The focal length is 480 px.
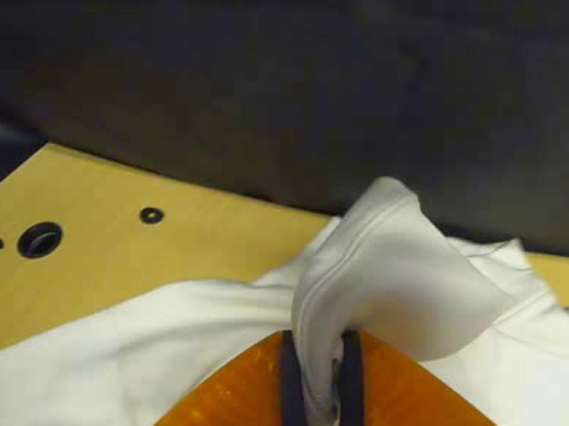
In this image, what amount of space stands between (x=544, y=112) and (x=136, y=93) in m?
0.251

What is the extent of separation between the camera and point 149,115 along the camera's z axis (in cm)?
32.4

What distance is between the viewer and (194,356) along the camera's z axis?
334 millimetres

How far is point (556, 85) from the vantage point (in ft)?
0.564

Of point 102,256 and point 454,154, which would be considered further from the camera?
point 102,256

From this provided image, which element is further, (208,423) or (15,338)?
(15,338)

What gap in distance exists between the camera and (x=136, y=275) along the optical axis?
41.2cm

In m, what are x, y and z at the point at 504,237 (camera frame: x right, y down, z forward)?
(0.173, 0.028, 0.343)

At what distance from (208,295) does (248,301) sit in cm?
3.4

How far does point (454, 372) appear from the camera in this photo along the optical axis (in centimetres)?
28.9

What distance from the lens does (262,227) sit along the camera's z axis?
434 millimetres

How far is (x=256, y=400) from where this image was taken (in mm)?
102

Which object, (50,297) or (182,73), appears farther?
(50,297)

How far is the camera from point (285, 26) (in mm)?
190

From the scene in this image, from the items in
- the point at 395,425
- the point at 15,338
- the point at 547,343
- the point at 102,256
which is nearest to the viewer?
the point at 395,425

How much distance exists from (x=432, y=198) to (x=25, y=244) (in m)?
0.409

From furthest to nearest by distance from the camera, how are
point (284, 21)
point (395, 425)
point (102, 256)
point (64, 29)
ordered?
1. point (102, 256)
2. point (64, 29)
3. point (284, 21)
4. point (395, 425)

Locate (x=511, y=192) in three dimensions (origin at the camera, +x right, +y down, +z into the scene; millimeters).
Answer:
(143, -10, 271)

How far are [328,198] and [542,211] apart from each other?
16.3 cm

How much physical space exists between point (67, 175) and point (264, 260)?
287 millimetres

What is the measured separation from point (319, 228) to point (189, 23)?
10.07 inches

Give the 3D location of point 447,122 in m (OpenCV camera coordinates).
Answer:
(0.083, -0.050, 0.223)

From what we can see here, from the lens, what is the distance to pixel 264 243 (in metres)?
0.421
